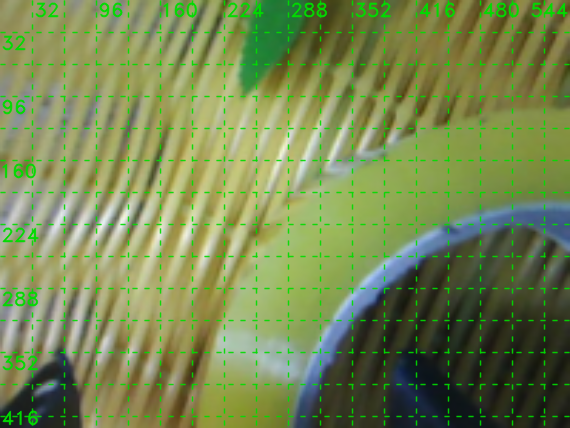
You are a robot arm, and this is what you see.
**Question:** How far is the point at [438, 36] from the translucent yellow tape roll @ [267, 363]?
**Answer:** about 0.093 meters

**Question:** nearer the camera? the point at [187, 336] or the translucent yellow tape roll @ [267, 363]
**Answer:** the translucent yellow tape roll @ [267, 363]

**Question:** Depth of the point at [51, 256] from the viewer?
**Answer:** about 0.147 meters

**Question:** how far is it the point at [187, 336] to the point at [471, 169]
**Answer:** about 0.078 meters

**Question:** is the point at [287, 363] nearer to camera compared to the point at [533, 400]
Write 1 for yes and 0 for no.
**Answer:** 1

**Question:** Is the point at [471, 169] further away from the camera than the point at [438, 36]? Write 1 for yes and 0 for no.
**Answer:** 0

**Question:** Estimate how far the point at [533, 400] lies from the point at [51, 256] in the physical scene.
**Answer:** about 0.109 meters

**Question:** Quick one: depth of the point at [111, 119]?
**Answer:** about 0.150 meters

